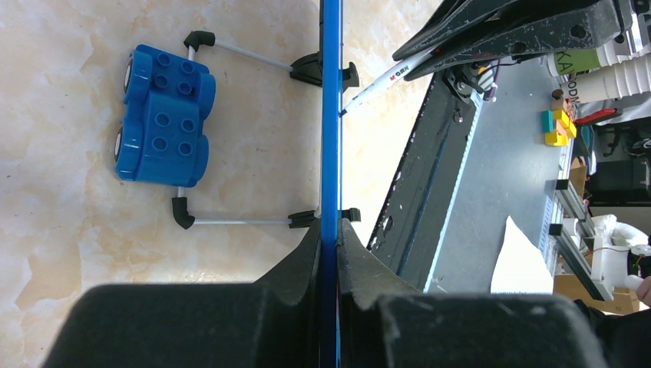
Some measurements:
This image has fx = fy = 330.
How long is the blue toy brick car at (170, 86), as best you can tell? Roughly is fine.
9 cm

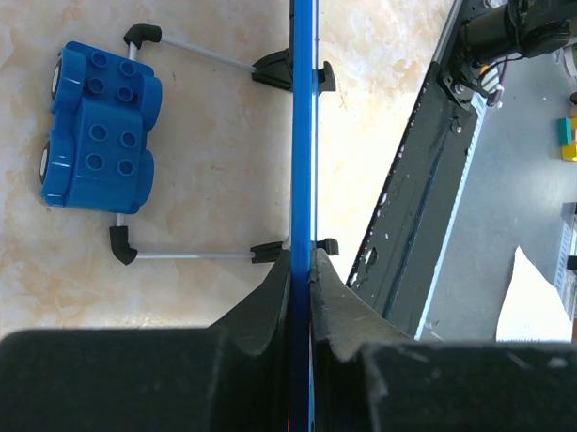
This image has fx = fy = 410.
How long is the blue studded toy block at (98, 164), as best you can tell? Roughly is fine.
9 cm

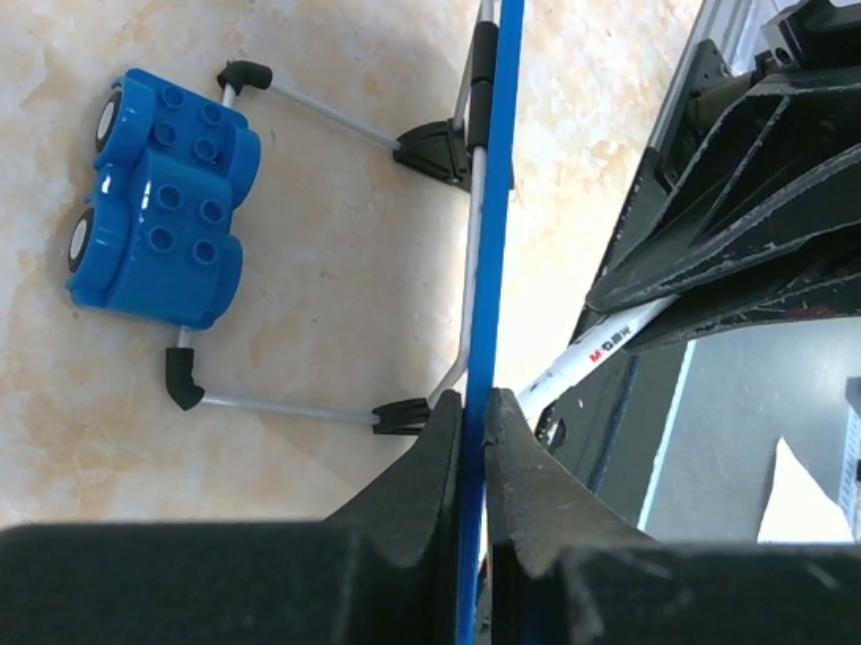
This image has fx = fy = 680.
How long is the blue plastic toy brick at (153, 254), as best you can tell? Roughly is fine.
9 cm

